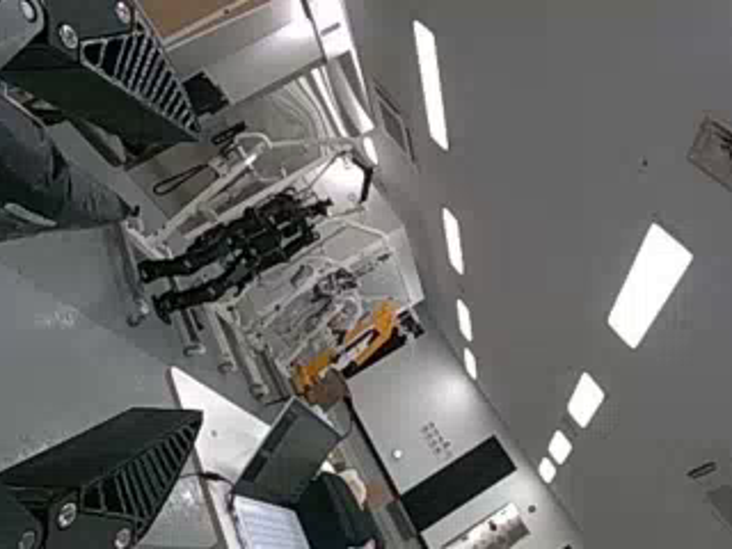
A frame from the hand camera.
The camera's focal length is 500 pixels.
distance camera pixel (284, 234)
A. 3.36 metres B. 5.98 metres
A
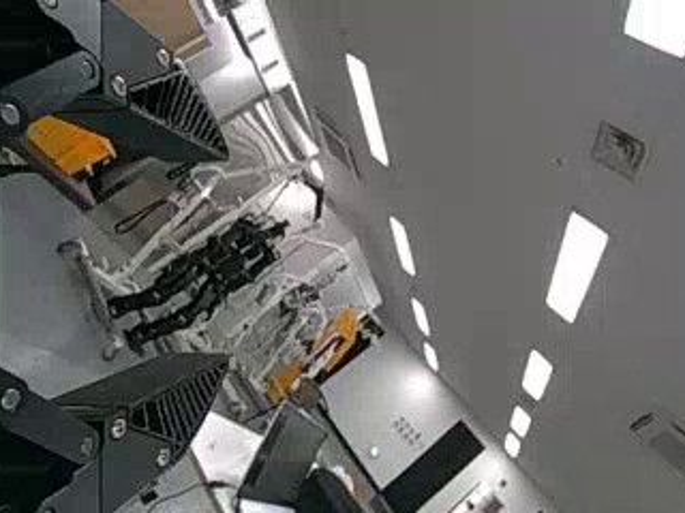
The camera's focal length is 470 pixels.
distance camera pixel (628, 283)
A. 2.73 metres B. 1.94 metres
A
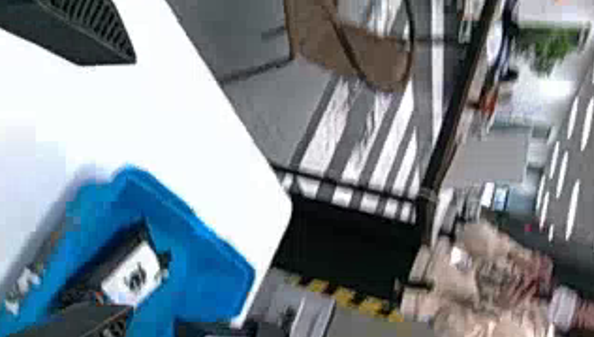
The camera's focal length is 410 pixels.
distance camera pixel (455, 319)
A. 0.67 metres B. 1.48 metres
B
